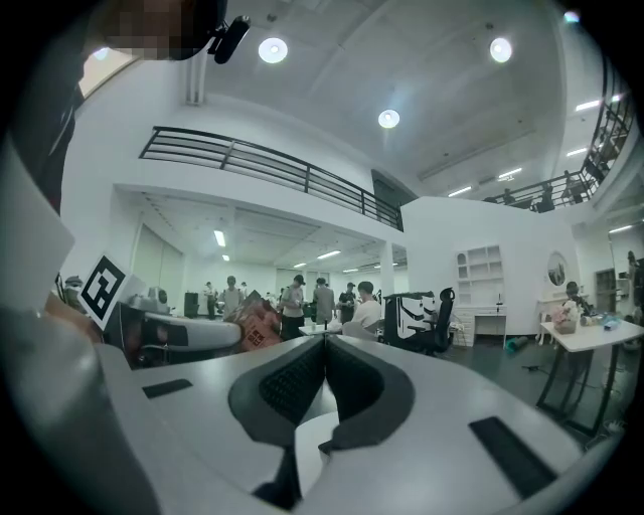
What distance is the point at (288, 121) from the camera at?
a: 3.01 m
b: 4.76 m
a
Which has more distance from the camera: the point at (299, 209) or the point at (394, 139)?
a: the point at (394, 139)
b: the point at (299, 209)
a
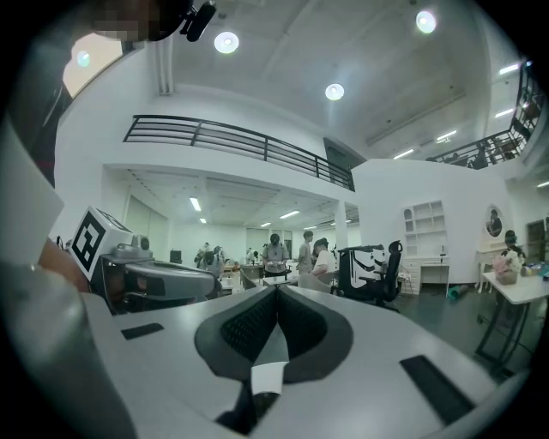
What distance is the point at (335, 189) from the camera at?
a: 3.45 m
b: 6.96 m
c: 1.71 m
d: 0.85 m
a
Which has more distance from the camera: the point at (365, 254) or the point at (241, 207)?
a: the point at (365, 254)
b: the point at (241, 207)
b
